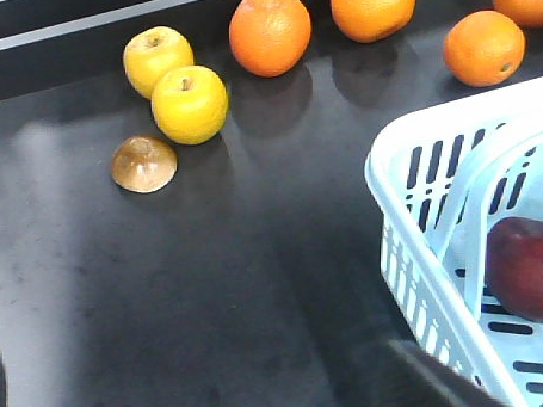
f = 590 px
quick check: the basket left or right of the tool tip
right
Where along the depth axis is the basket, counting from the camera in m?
0.443
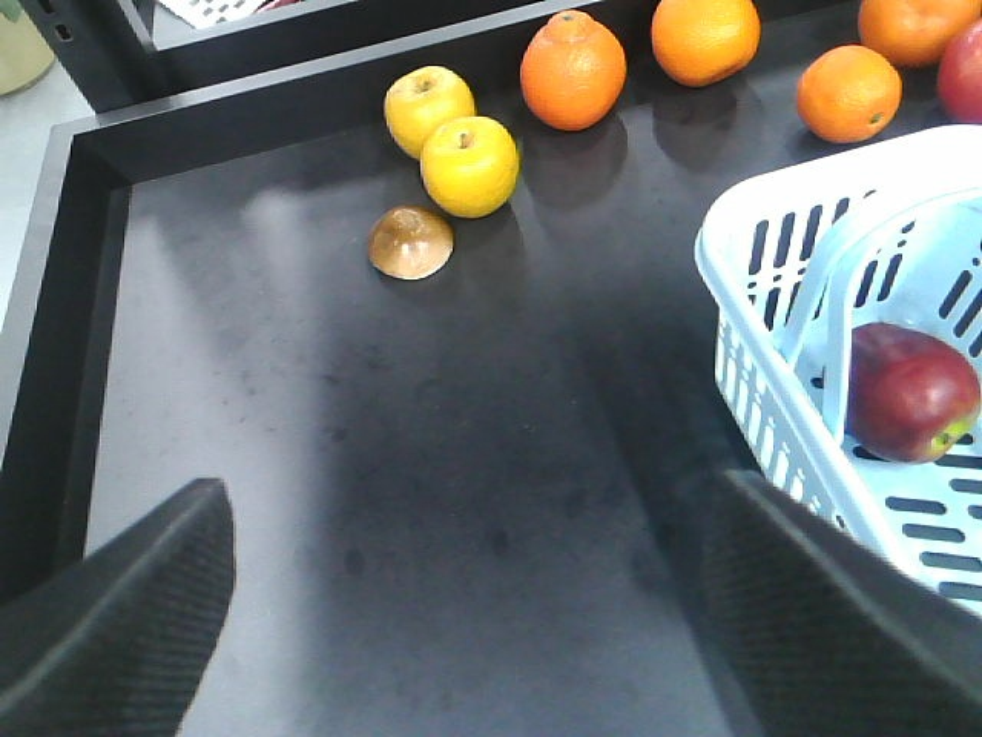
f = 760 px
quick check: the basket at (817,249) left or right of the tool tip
right
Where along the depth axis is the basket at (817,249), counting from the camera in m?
0.312
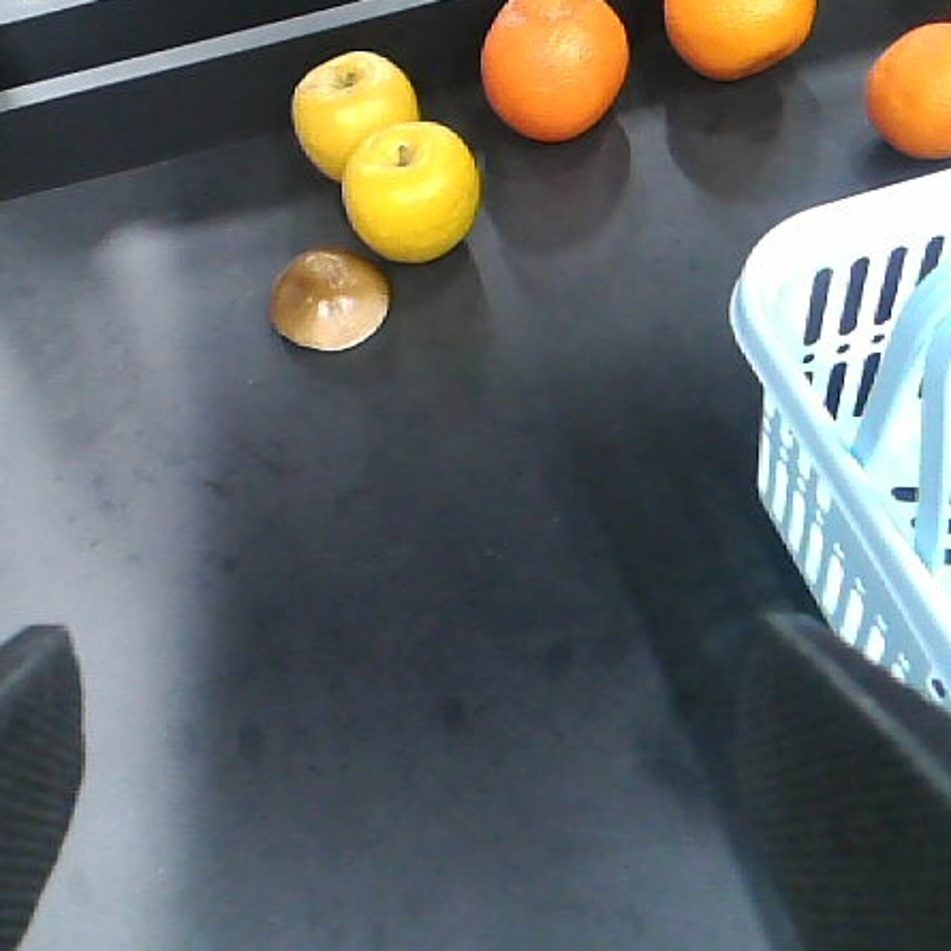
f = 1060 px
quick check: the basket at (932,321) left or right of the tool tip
right
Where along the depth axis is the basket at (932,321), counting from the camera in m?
0.301
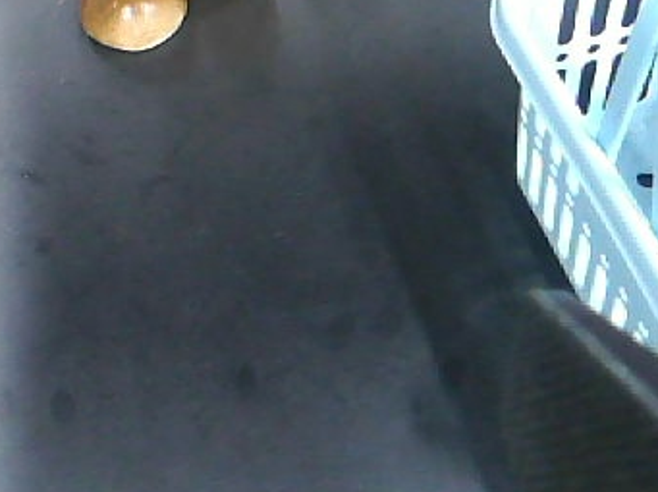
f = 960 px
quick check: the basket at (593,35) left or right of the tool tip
right
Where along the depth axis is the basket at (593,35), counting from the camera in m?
0.468
